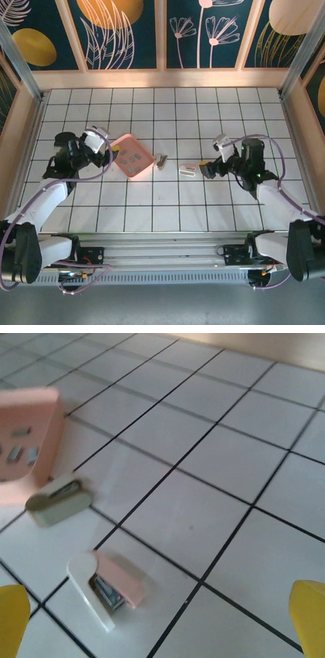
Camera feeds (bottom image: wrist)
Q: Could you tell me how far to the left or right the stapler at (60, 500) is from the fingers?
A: Probably 3.7 inches left.
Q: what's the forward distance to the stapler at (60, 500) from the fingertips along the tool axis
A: 6.8 inches or so.
